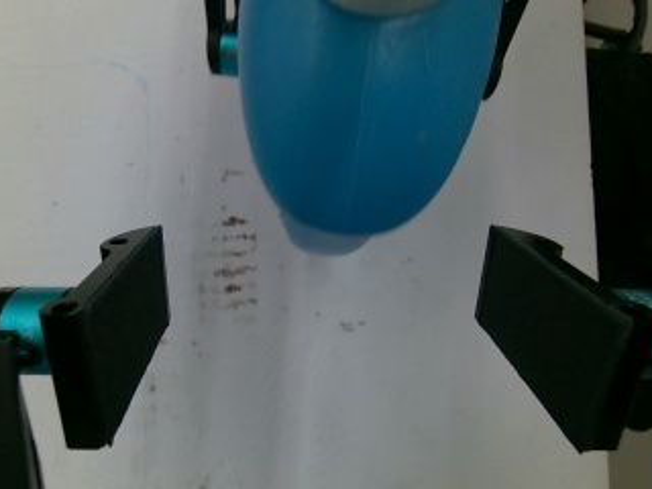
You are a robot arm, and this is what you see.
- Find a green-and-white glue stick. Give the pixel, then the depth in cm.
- I can't see the green-and-white glue stick here.
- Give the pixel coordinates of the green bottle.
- No green bottle in view, so I can't say.
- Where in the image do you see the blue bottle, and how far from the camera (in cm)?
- (x=361, y=123), 9.1 centimeters
